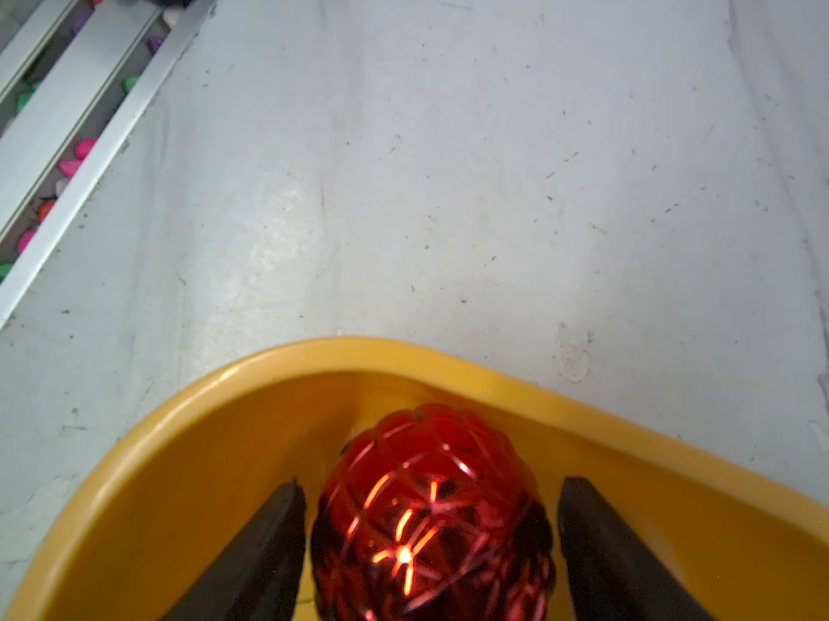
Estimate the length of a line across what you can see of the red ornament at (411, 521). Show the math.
Real span ~ 4.6 cm
Edges: (314, 521), (547, 521)
Apparent span = 547 - 314 = 233 px
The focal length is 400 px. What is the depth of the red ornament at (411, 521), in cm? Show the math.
Distance from the camera = focal length * real span / apparent span = 400 * 4.6 / 233 = 7.9 cm
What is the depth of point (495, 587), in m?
0.072
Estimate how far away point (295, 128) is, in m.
0.150
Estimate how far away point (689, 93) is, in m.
0.168
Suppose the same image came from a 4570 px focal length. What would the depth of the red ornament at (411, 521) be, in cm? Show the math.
Distance from the camera = focal length * real span / apparent span = 4570 * 4.6 / 233 = 90.2 cm
